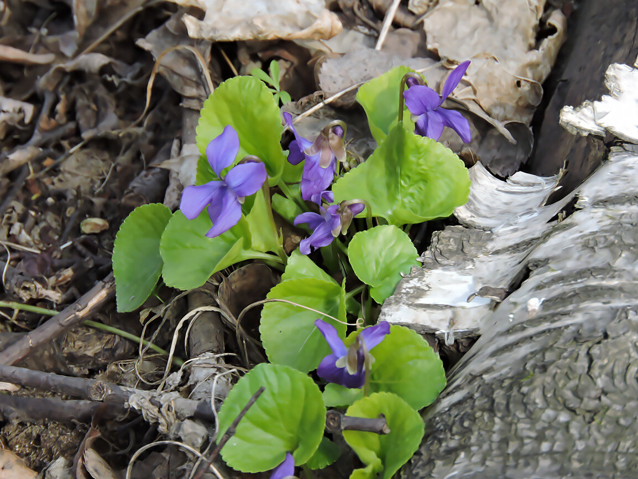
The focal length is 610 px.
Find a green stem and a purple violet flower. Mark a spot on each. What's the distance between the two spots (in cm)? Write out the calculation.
Green stem: at (272, 223), depth ≈ 13.8 cm
Purple violet flower: at (224, 187), depth ≈ 12.0 cm
Gap across the image ≈ 1.1 cm
Depth gap = 13.8 − 12.0 = 1.8 cm
Total distance = √(gap across the image² + depth gap²) = √(1.1² + 1.8²) = 2.1 cm
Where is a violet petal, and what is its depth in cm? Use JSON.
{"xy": [223, 150], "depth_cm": 11.8}
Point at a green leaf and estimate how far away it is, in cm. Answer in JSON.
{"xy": [407, 180], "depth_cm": 13.7}
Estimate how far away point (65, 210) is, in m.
0.186
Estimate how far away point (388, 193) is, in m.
0.139
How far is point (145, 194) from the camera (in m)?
0.177
